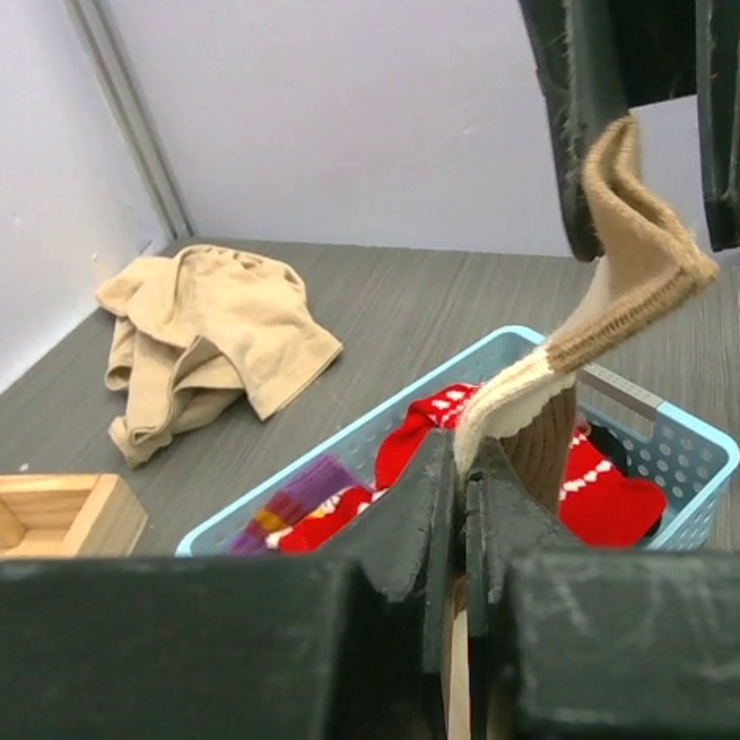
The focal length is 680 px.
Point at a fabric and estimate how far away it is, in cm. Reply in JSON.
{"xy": [222, 339], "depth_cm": 60.8}
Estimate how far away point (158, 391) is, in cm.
60.8
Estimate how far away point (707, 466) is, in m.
0.44
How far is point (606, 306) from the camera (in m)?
0.11
